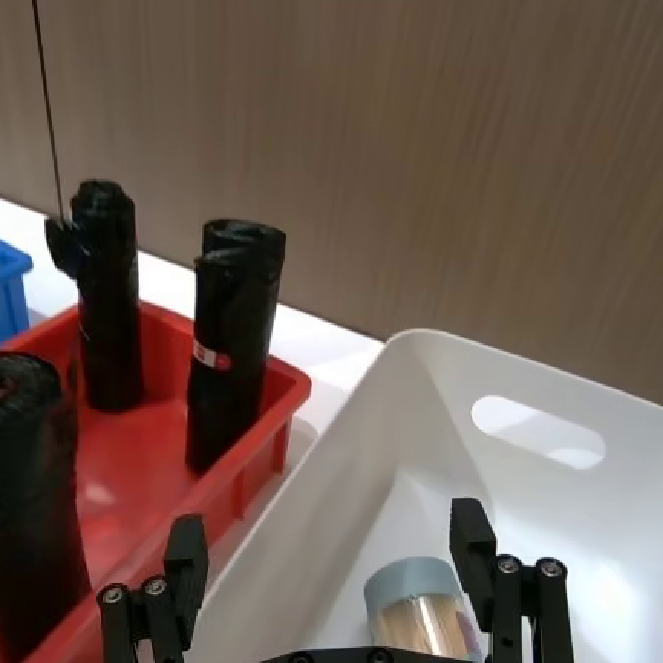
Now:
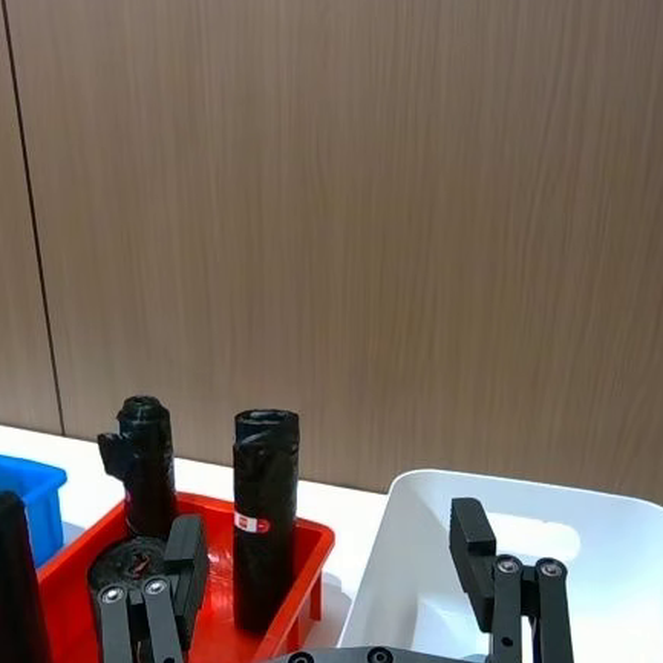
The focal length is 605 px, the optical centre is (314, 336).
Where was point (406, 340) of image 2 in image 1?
[455, 167]
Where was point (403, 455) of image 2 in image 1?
[425, 306]
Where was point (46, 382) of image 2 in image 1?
[45, 156]
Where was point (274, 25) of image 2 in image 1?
out of view
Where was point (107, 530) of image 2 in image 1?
[59, 332]
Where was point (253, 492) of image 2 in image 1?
[213, 320]
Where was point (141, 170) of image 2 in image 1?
out of view
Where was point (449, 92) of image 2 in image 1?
out of view
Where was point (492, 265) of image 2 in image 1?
[591, 80]
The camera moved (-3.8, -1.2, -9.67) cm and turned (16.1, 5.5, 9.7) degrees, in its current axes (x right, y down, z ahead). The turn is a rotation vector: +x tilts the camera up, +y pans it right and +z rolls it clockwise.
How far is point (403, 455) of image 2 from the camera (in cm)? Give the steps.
Match in image 1: (425, 306)
Lens distortion: small
Corrected for the turn = (425, 306) rotated by (-16.1, -5.5, -9.7) degrees = (375, 463)
Parallax in x = 375 - 403 = -28 px
Pixels from centre = 375 - 314 = 61 px
Depth = (focal length · move right - pixels from centre · move ahead) / parallax = (605 · (-3.8) - 61 · (-9.67)) / (-28) = (-2299 - (-589.87)) / (-28) = -1709.13 / (-28) = 61.0 cm
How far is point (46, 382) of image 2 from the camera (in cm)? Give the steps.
Match in image 1: (45, 156)
Lens distortion: small
Corrected for the turn = (45, 156) rotated by (-16.1, -5.5, -9.7) degrees = (-31, 379)
Parallax in x = -31 - 46 = -77 px
Pixels from centre = -31 - 314 = -345 px
Depth = (focal length · move right - pixels from centre · move ahead) / parallax = (605 · (-3.8) - (-345) · (-9.67)) / (-77) = (-2299 - 3336.15) / (-77) = -5635.15 / (-77) = 73.2 cm
